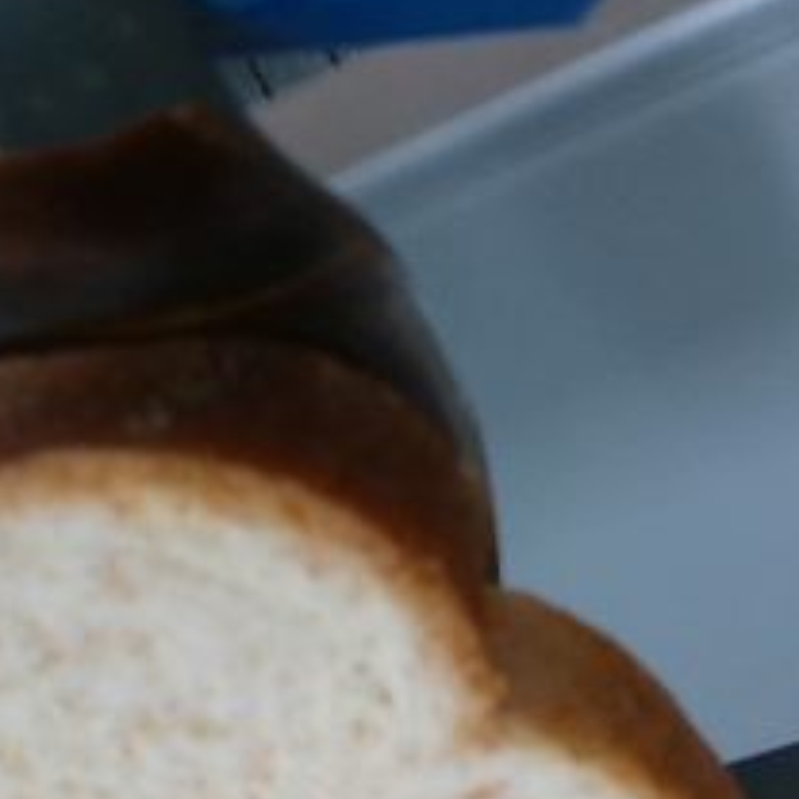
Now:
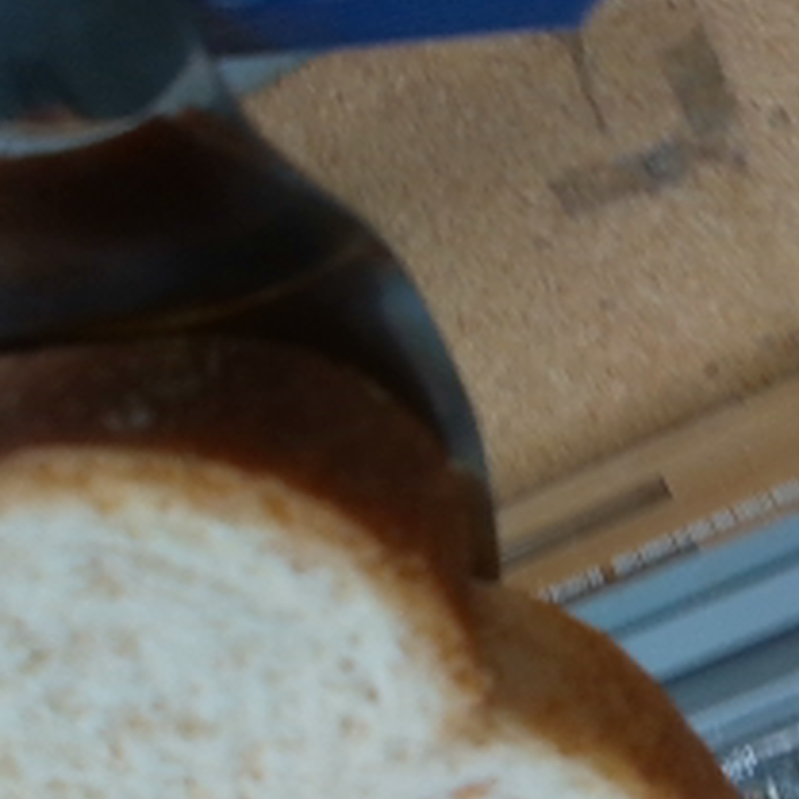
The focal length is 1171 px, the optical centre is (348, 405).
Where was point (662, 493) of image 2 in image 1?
out of view
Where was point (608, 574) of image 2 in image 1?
out of view
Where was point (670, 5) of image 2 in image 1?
out of view
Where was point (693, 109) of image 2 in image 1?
out of view
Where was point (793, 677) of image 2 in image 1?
out of view
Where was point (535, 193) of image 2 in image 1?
out of view
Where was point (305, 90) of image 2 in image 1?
out of view
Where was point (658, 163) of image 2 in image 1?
out of view
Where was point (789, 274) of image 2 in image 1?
out of view
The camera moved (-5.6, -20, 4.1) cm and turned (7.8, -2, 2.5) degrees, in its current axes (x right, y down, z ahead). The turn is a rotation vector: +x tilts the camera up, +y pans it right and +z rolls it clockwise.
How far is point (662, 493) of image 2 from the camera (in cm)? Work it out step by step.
In image 1: out of view, so can't triangulate
Depth by eye: about 29.7 cm
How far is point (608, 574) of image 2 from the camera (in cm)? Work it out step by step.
In image 1: out of view, so can't triangulate
Depth by eye: about 25.2 cm
